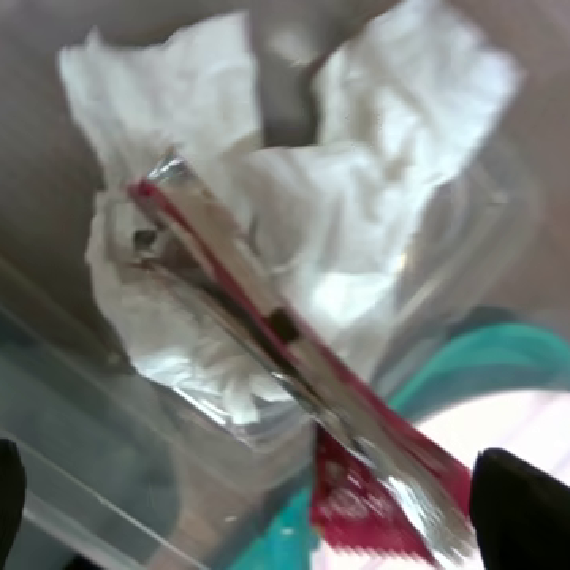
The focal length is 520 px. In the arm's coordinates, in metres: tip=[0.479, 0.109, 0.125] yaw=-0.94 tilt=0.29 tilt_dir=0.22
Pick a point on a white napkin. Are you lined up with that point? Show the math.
White napkin: at (415, 84)
Where the gripper would land: (215, 325)
Gap right in the image ≈ 0.066 m
Gap up in the image ≈ 0.085 m
Image right, in the arm's axes = (cos(yaw), sin(yaw)) = (cos(-0.94), sin(-0.94)) = (0.590, -0.808)
Image up, in the arm's axes = (-sin(yaw), cos(yaw)) = (0.808, 0.590)
Move = gap right × image right + gap up × image up = 0.066 × (0.590, -0.808) + 0.085 × (0.808, 0.590) = (0.108, -0.003) m
Target = tip + move = (0.479, 0.109) + (0.108, -0.003) = (0.587, 0.106) m
Length of the move = √(0.108² + (-0.003)²) = 0.108 m
Lined up (within 0.02 m)? 0.108 ≥ 0.02, so no
